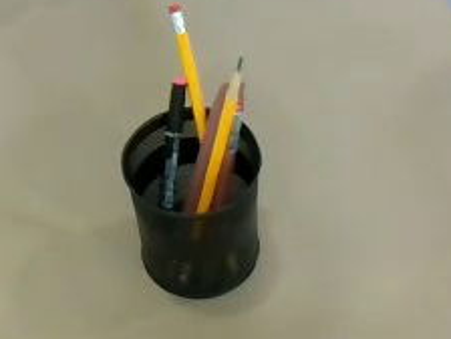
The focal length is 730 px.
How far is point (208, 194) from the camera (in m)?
0.45
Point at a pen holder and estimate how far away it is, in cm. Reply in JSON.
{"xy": [200, 257], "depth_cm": 44.5}
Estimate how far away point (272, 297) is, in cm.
47.6
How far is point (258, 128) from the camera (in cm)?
57.0
